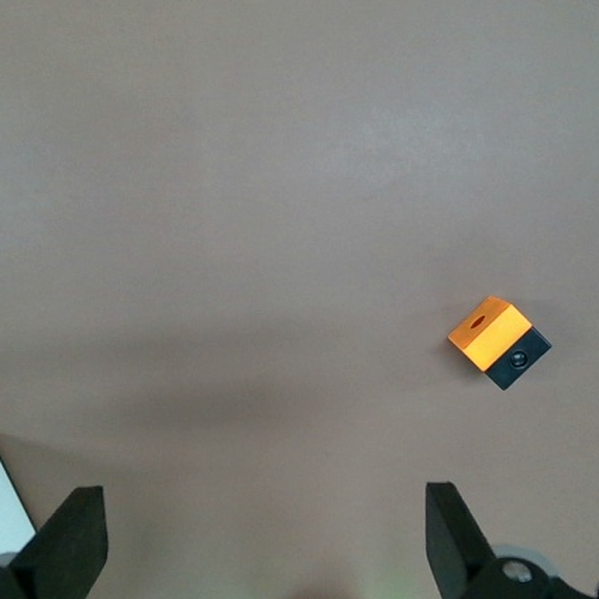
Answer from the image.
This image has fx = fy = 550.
### What is the depth value of the block at (493, 336)?
1. 16.0cm
2. 30.4cm
3. 57.7cm
3. 57.7cm

### Tell me the width of the block at (493, 336) in the real world.
1. 12.3cm
2. 8.8cm
2. 8.8cm

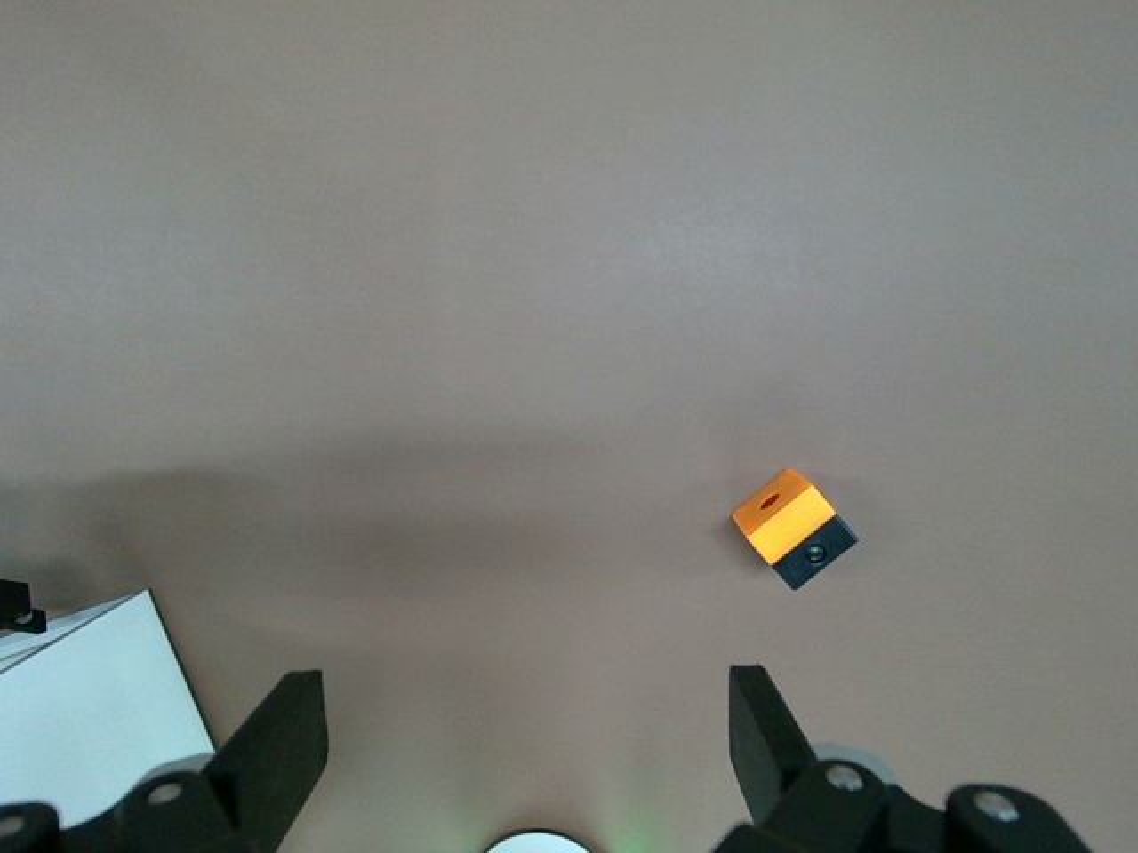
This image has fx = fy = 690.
### What is the depth value of the orange block?
1. 58.1cm
2. 33.3cm
3. 101.6cm
4. 19.0cm
1. 58.1cm

### Tell me the width of the orange block in the real world.
1. 50.8cm
2. 13.6cm
3. 7.0cm
4. 26.2cm
3. 7.0cm

